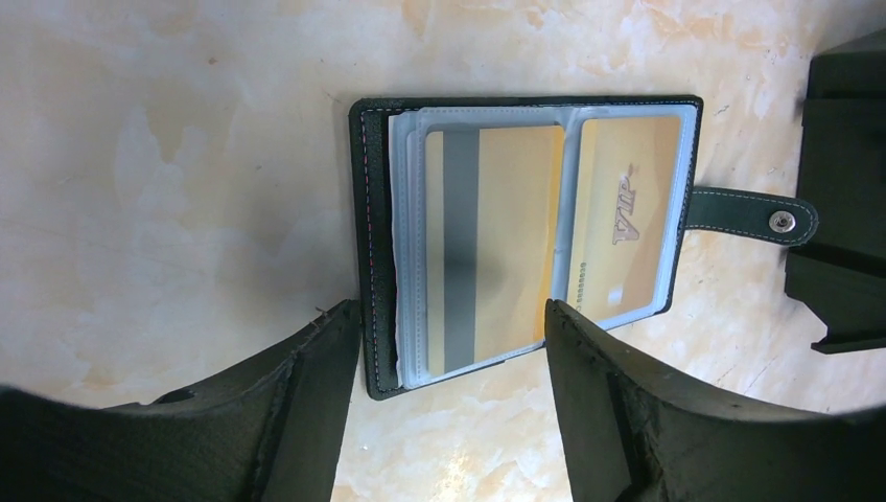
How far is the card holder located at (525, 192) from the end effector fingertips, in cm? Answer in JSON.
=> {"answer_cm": 4.9}
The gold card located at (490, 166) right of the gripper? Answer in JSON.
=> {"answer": true}
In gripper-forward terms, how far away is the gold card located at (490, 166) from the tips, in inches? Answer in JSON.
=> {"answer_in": 1.5}
